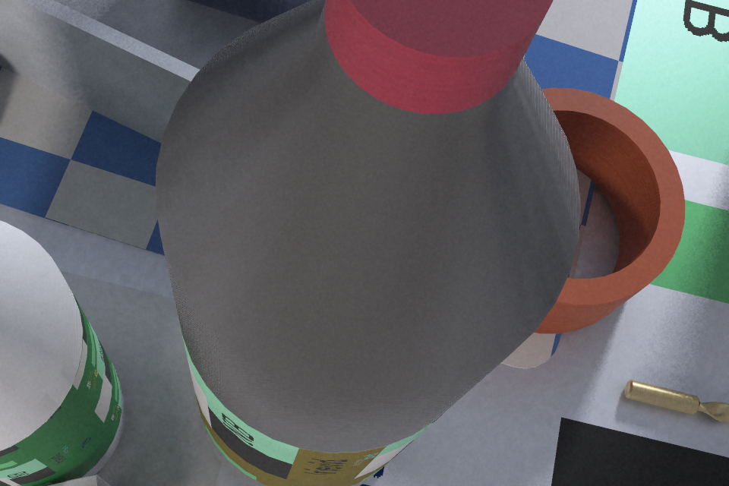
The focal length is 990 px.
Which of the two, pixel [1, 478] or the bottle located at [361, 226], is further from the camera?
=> pixel [1, 478]
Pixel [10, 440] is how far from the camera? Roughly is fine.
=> 28 centimetres
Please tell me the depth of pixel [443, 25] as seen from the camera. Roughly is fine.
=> 13 centimetres
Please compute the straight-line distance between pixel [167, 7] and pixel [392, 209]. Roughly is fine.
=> 35 centimetres
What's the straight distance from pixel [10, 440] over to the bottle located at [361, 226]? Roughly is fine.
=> 17 centimetres
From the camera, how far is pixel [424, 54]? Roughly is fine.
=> 13 centimetres
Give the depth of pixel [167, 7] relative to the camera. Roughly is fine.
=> 47 centimetres
